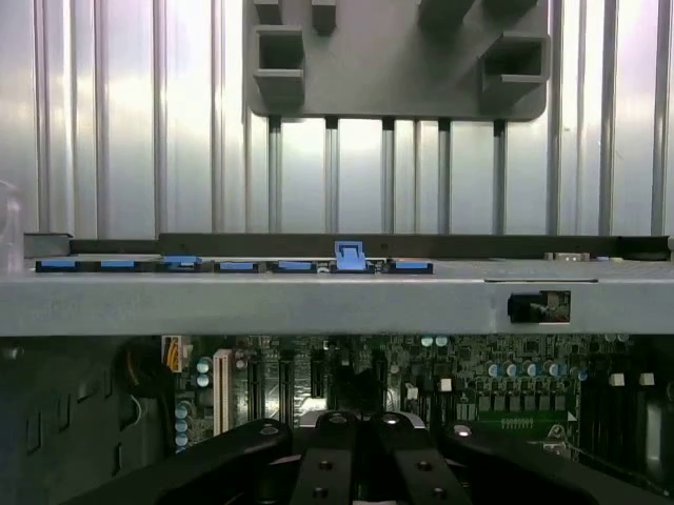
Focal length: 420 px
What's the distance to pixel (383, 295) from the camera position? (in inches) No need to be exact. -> about 5 in
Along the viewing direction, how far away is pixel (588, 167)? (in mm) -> about 297 mm
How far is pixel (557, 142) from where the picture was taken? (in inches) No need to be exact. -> about 12 in
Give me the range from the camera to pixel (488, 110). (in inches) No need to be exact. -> about 11 in
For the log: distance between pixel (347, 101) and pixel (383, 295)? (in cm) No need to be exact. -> about 20 cm
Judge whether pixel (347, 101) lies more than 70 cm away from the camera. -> no
